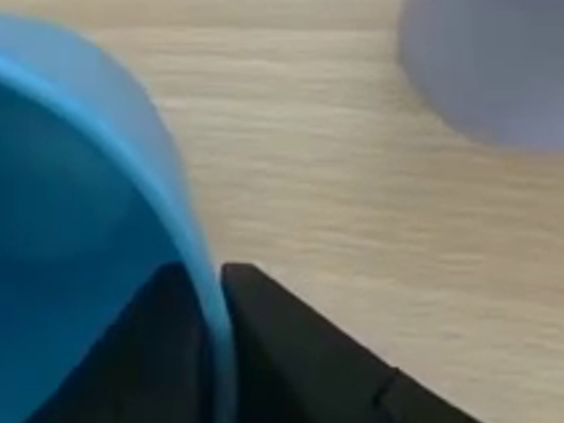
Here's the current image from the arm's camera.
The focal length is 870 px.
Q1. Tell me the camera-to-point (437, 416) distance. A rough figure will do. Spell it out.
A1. three inches

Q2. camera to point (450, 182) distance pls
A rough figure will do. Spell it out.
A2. eight inches

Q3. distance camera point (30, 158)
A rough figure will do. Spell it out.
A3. six inches

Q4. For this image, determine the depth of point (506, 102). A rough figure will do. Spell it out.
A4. seven inches

